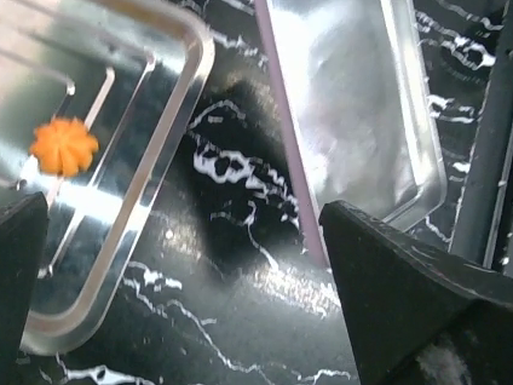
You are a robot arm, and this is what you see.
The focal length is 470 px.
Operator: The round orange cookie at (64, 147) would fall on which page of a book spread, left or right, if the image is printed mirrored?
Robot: right
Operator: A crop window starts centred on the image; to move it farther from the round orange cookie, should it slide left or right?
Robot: right
